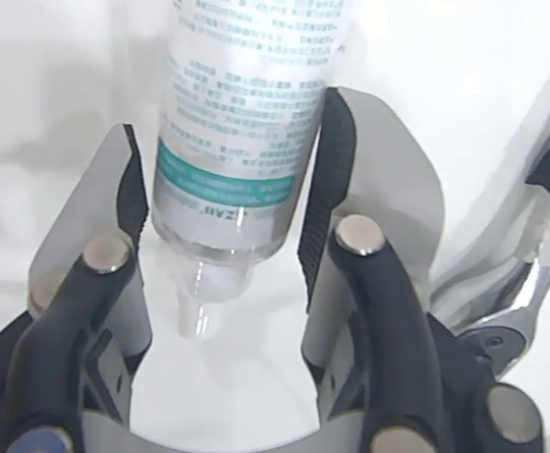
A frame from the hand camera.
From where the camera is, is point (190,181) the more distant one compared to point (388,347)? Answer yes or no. Yes
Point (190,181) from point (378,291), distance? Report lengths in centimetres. 5cm
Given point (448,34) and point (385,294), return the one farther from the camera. Point (448,34)
